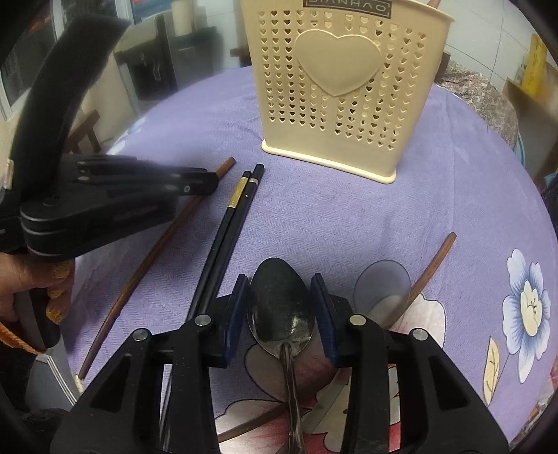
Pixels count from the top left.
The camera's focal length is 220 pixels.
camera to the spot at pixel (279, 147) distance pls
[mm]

around 193 millimeters

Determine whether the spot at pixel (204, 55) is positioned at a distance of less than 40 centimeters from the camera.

no

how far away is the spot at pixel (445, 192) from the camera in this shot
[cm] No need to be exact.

around 17 centimeters

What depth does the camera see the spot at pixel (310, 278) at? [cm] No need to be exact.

around 13 centimeters

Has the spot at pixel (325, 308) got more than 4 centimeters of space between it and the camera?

yes

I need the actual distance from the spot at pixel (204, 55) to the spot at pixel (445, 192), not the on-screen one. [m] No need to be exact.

around 1.06 meters

